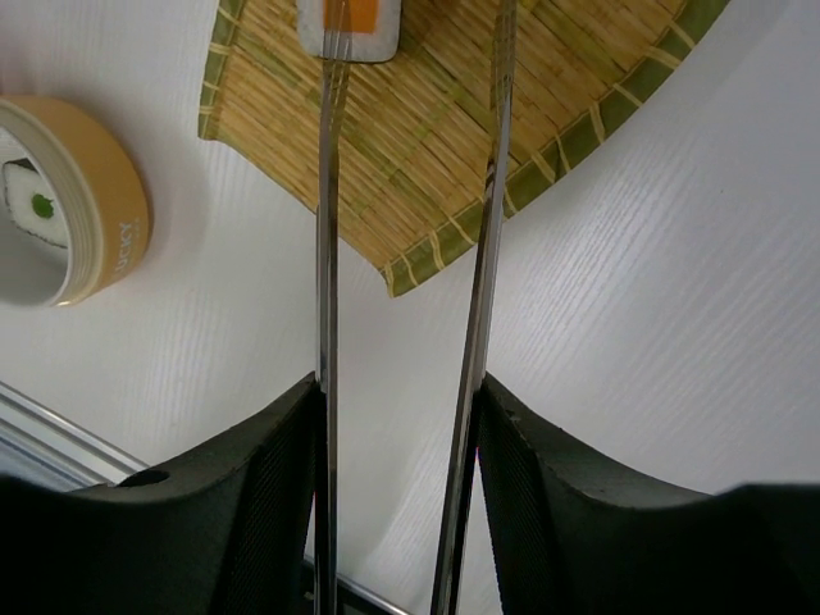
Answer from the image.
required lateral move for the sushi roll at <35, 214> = left
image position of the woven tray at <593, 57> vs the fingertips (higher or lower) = higher
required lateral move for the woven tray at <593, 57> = right
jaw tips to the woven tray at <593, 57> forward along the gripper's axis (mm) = 117
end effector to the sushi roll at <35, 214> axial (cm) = 14.1
